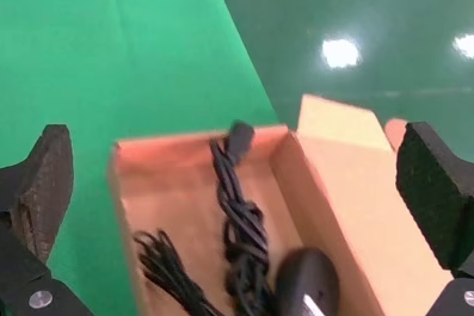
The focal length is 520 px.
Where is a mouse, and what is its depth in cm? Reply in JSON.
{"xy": [305, 277], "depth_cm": 43.3}
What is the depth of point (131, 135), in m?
0.520
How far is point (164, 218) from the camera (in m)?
0.470
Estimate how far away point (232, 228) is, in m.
0.460
